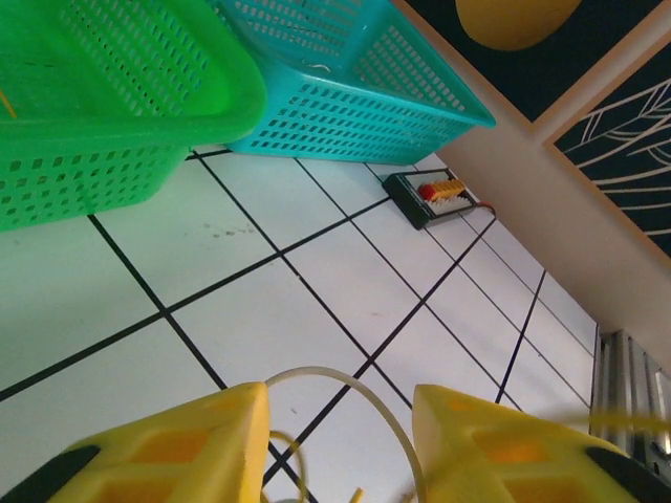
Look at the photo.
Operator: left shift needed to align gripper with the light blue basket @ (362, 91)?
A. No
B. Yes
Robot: A. No
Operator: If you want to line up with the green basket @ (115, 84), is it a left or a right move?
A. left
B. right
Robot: A. left
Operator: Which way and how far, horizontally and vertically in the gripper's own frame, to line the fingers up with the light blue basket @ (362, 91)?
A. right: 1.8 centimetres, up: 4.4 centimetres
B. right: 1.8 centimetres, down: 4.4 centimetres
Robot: A. right: 1.8 centimetres, up: 4.4 centimetres
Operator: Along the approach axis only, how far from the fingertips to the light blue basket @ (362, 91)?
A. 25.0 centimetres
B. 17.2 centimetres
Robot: A. 25.0 centimetres
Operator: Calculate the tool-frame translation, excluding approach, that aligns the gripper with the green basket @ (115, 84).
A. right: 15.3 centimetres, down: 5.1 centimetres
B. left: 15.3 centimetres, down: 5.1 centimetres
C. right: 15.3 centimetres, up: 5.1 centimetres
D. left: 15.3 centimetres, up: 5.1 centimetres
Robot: D. left: 15.3 centimetres, up: 5.1 centimetres
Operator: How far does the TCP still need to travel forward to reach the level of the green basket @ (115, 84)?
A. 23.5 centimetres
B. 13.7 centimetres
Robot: A. 23.5 centimetres
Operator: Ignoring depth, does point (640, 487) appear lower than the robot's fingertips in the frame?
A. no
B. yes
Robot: B. yes
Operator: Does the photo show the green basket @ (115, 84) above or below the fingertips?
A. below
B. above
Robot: B. above
